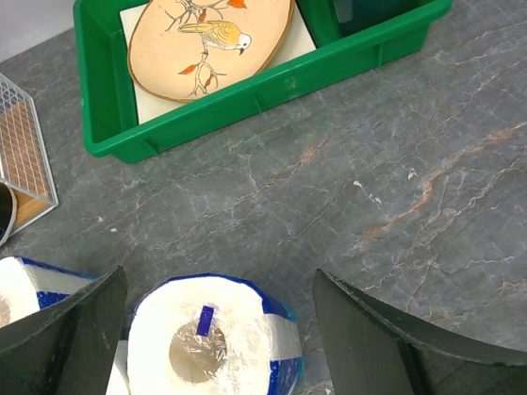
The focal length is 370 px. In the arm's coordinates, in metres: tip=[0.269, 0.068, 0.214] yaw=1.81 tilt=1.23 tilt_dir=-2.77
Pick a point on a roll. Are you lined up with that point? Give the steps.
Roll: pixel (216, 357)
Going straight down, the gripper lands at: (273, 307)
Offset right in the picture ~ -0.036 m
Offset up in the picture ~ -0.030 m
Picture right, in the arm's axes = (cos(yaw), sin(yaw)) = (cos(1.81), sin(1.81)) = (-0.237, 0.972)
Picture up, in the arm's axes = (-sin(yaw), cos(yaw)) = (-0.972, -0.237)
Move = offset right * picture right + offset up * picture up = -0.036 * (-0.237, 0.972) + (-0.030) * (-0.972, -0.237) = (0.038, -0.028) m
New position = tip + move = (0.269, 0.068) + (0.038, -0.028) = (0.307, 0.040) m
Length of the move = sqrt(0.038**2 + (-0.028)**2) = 0.047 m
Lined up (within 0.02 m)? 0.047 >= 0.02, so no
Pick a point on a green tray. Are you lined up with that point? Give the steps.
Green tray: pixel (142, 139)
Going straight down, the gripper lands at: (273, 307)
Offset right in the picture ~ -0.137 m
Offset up in the picture ~ 0.184 m
Picture right, in the arm's axes = (cos(yaw), sin(yaw)) = (cos(1.81), sin(1.81)) = (-0.237, 0.972)
Picture up, in the arm's axes = (-sin(yaw), cos(yaw)) = (-0.972, -0.237)
Move = offset right * picture right + offset up * picture up = -0.137 * (-0.237, 0.972) + 0.184 * (-0.972, -0.237) = (-0.146, -0.177) m
New position = tip + move = (0.269, 0.068) + (-0.146, -0.177) = (0.123, -0.109) m
Length of the move = sqrt((-0.146)**2 + (-0.177)**2) = 0.229 m
Lined up (within 0.02 m)? 0.229 >= 0.02, so no
